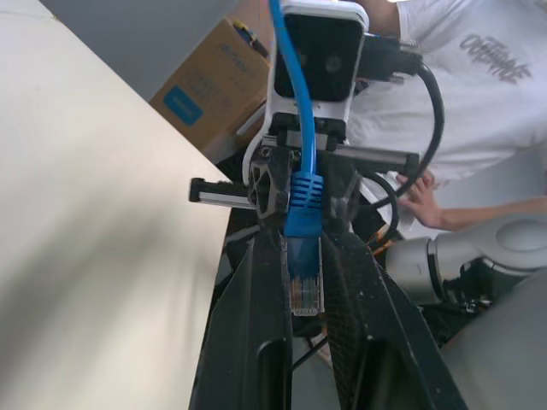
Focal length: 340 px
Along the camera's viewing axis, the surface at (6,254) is 24.2 cm out.
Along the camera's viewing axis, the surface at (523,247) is 25.8 cm out.
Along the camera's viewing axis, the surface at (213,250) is 45.2 cm out.
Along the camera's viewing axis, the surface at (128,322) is 28.4 cm out.
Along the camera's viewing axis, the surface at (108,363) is 24.8 cm out.
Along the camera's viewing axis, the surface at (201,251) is 43.1 cm out.
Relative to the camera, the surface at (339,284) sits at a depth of 7.1 cm.
